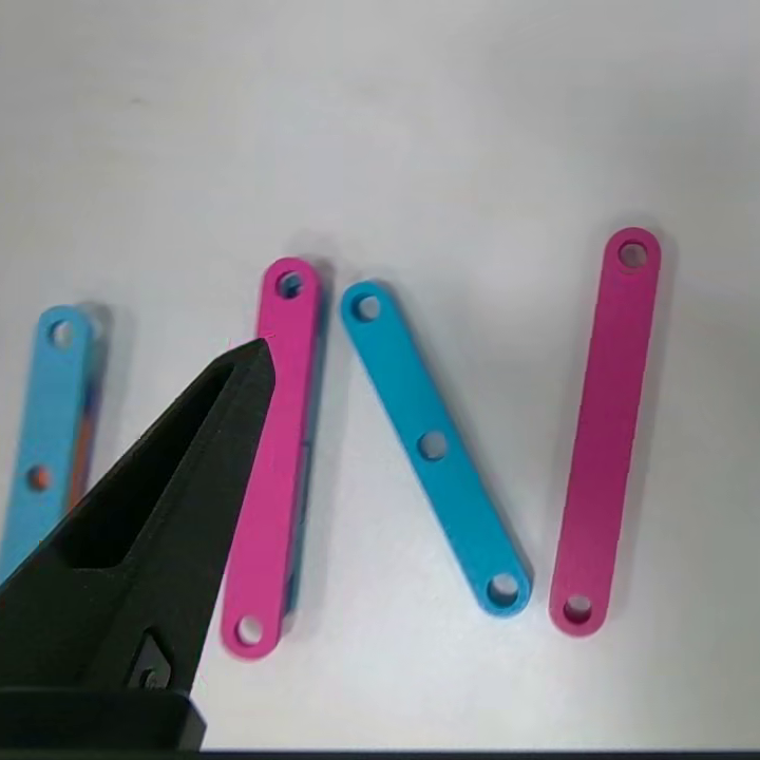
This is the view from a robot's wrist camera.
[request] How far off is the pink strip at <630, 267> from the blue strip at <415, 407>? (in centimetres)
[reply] 8.1 centimetres
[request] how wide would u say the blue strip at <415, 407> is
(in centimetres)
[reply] 1.7 centimetres
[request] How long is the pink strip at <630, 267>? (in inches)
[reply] 5.0 inches
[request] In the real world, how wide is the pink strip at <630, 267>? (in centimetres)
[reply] 1.7 centimetres
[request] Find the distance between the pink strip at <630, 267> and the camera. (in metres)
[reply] 0.216 metres
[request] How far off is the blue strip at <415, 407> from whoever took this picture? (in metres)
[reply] 0.221 metres
